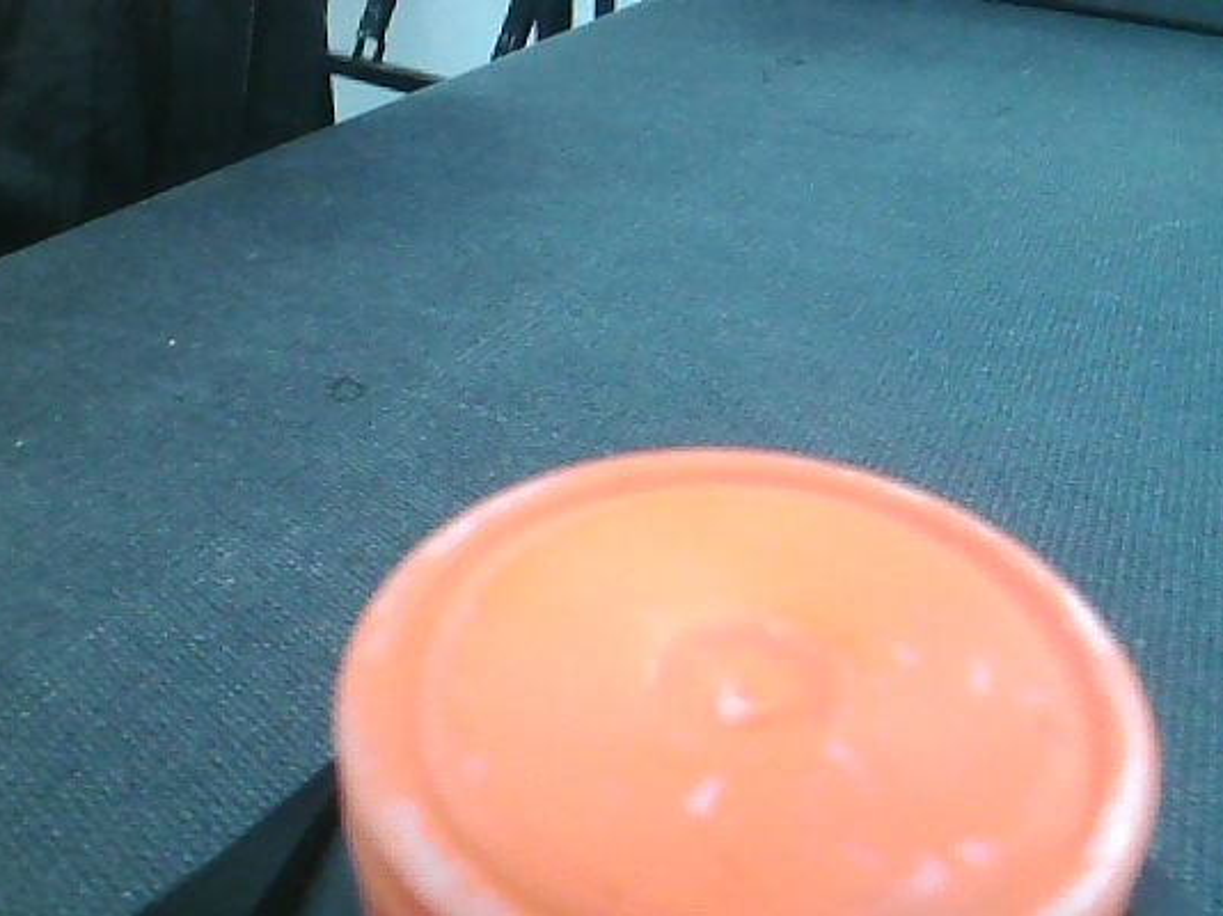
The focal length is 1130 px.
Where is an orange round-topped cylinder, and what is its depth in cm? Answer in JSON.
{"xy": [745, 766], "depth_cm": 7.0}
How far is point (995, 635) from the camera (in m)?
0.08
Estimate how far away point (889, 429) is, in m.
0.25
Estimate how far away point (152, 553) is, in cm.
21.4
